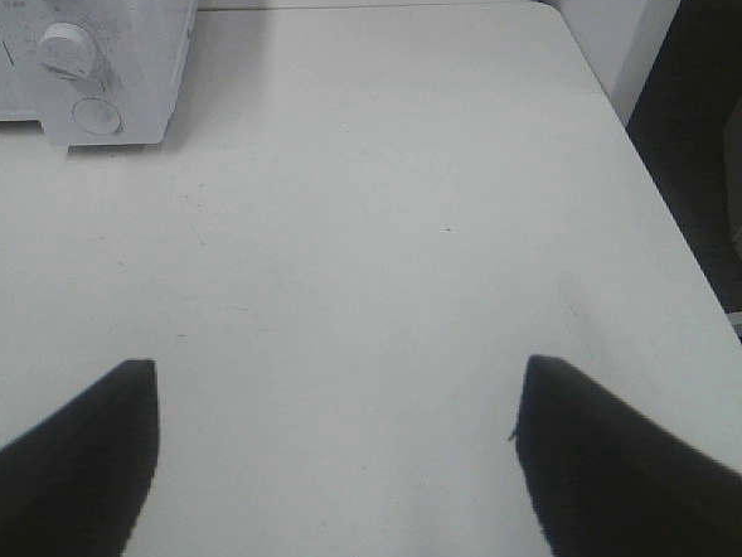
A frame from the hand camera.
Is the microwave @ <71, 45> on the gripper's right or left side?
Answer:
The microwave @ <71, 45>? left.
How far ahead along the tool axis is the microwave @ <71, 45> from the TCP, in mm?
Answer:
Approximately 360 mm.
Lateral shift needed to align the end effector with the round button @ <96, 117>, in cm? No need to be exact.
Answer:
That's 18 cm left.
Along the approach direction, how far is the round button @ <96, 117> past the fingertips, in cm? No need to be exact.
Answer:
About 41 cm along the axis.
